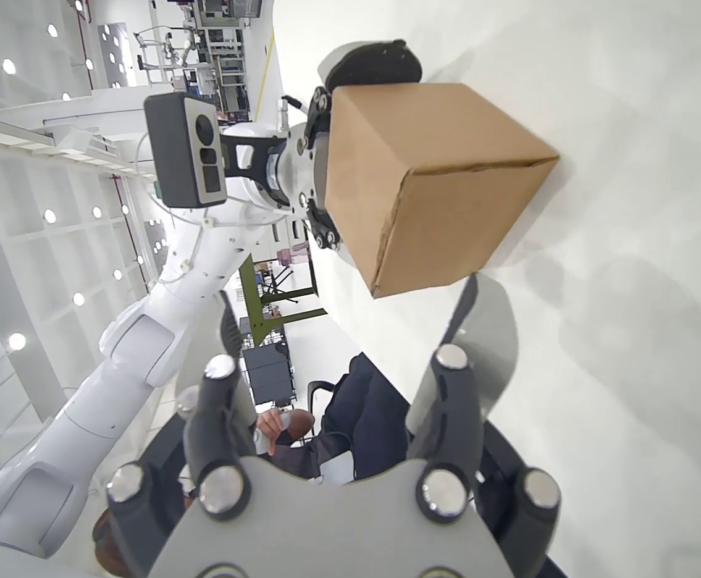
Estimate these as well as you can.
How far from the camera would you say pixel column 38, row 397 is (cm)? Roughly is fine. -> roughly 381 cm
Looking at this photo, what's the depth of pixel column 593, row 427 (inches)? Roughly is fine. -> roughly 6 in
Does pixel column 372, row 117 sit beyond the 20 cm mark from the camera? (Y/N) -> N
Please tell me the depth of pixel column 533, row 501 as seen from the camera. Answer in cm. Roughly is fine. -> roughly 6 cm
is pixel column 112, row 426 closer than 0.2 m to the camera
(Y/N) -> N
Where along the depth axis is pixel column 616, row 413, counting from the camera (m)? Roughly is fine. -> roughly 0.13 m
